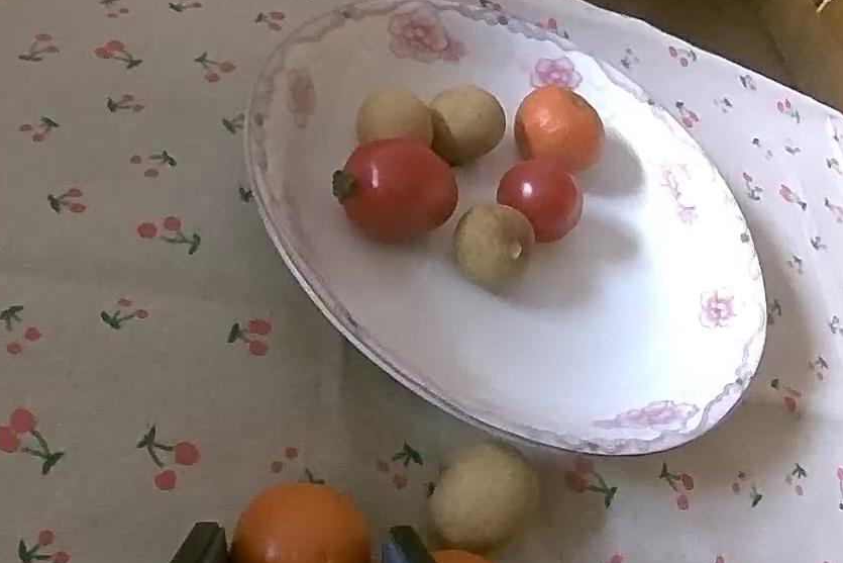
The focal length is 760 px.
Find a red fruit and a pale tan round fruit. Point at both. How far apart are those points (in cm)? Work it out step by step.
Red fruit: pixel (395, 190), depth: about 21.5 cm
Pale tan round fruit: pixel (485, 500), depth: about 18.4 cm
Offset across the image: about 8.7 cm
Depth offset = 21.5 - 18.4 = 3.1 cm
Distance = sqrt(offset across the image^2 + depth offset^2) = sqrt(8.7^2 + 3.1^2) = 9.2 cm
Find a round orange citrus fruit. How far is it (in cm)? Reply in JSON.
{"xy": [300, 551], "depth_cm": 14.5}
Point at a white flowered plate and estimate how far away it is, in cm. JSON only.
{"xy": [625, 341], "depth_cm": 23.8}
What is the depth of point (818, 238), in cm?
31.1
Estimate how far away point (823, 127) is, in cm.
36.1
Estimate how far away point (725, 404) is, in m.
0.20
